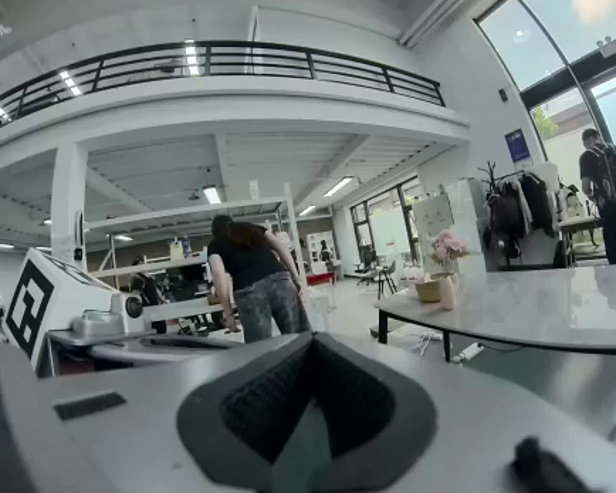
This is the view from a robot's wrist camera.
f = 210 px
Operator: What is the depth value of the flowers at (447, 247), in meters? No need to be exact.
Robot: Approx. 0.67 m
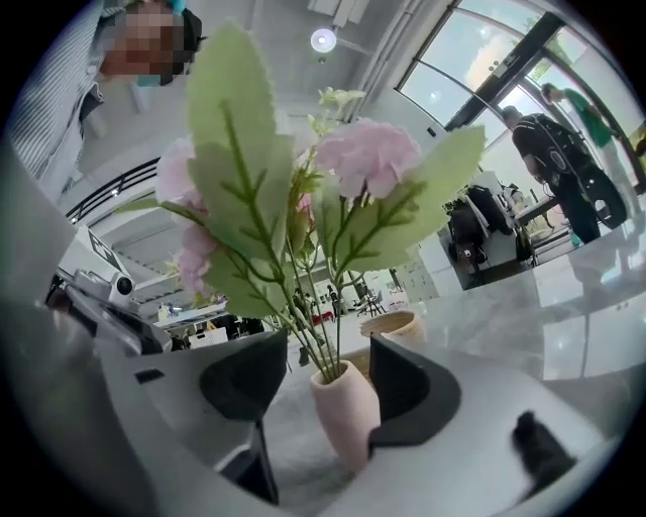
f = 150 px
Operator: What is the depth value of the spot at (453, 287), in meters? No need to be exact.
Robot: Approx. 2.21 m
